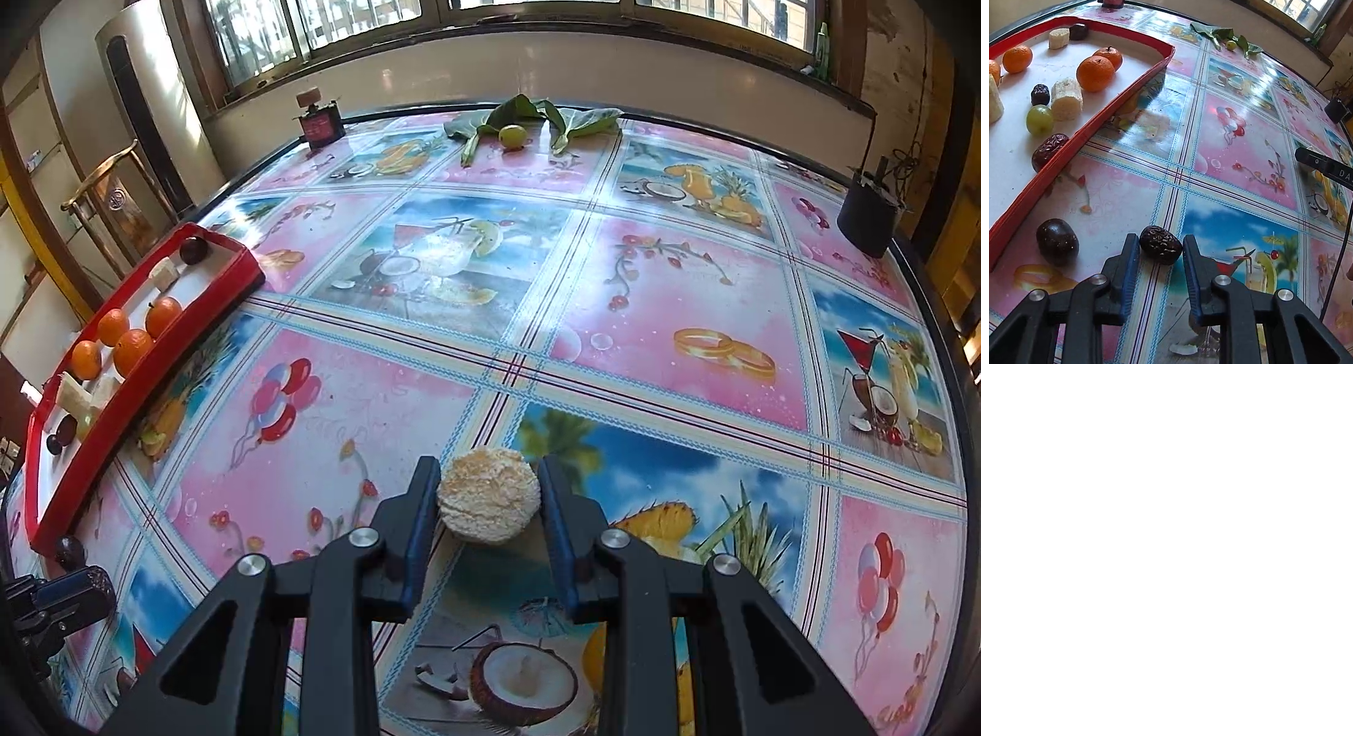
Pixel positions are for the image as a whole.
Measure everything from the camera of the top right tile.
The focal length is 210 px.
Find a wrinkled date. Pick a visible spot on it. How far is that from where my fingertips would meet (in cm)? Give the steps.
Where the fingertips would meet: at (1160, 240), depth ≈ 13.1 cm
Wrinkled date: at (1160, 244), depth ≈ 11.3 cm
Forward = object depth − fingertip depth = 11.3 − 13.1 = -1.8 cm
Right of the fingertips ≈ 0.0 cm
Down from the fingertips ≈ -0.2 cm
Distance = √(forward² + right² + down²) = √((-1.8)² + 0.0² + (-0.2)²) = 1.8 cm
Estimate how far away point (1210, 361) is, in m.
0.091
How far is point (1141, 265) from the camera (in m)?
0.117
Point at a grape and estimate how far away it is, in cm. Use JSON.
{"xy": [1040, 119], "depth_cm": 12.3}
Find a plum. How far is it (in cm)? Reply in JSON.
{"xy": [1057, 241], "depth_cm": 9.4}
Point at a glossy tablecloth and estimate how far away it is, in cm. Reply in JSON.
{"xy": [1231, 146], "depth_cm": 19.0}
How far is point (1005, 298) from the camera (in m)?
0.081
